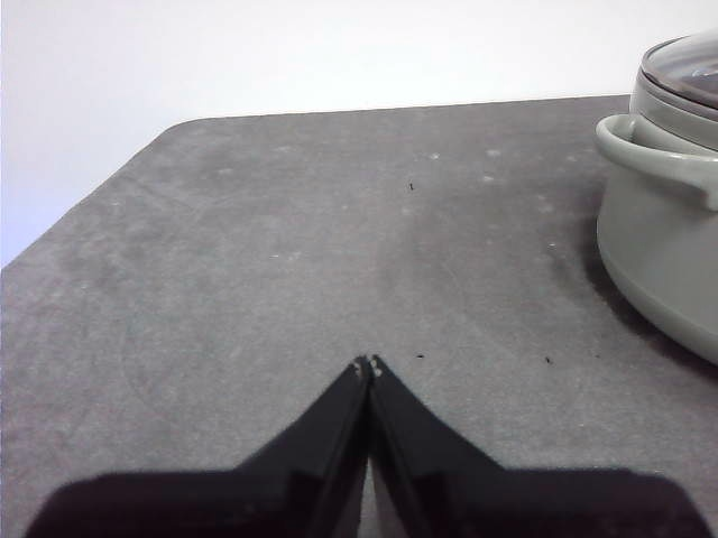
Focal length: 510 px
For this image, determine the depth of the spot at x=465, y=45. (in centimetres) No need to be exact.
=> I'd say 72 centimetres.
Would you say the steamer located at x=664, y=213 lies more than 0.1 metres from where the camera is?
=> yes
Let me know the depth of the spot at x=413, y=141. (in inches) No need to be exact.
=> 25 inches or so.
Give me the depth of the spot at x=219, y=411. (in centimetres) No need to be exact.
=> The camera is 28 centimetres from the spot at x=219, y=411.
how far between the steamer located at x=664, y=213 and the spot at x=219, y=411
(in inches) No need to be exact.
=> About 10 inches.
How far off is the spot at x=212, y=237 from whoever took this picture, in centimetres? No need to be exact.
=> 46 centimetres, roughly.
